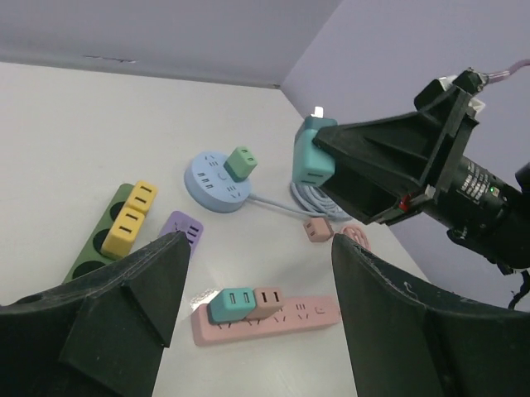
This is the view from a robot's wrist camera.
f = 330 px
**Question:** Seen from the camera, in which direction would pushing the round blue socket hub sideways first bring it nearer to the pink strip @ (306, 313): right or left?
**Answer:** right

**Question:** Which statement about distance from the camera is false: the purple power strip @ (179, 222) is nearer or the boxy teal plastic plug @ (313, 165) is nearer?
**Answer:** the purple power strip is nearer

**Question:** Starting at the purple power strip @ (179, 222) and applying the offset to the boxy teal plastic plug twice, on which side of the boxy teal plastic plug do you land, left or right?
**Answer:** right

**Question:** Assuming identical actual sizes, which would cover fewer pixels: the boxy teal plastic plug or the pink strip @ (306, 313)?
**Answer:** the pink strip

**Question:** Swiping on a touchscreen showing this image from the boxy teal plastic plug straight over to the round blue socket hub, would the swipe go right or left?
**Answer:** left

**Question:** Seen from the camera, which direction should I sweep my arm to get from the purple power strip @ (179, 222) over to the pink strip @ (306, 313): left or right?
**Answer:** right

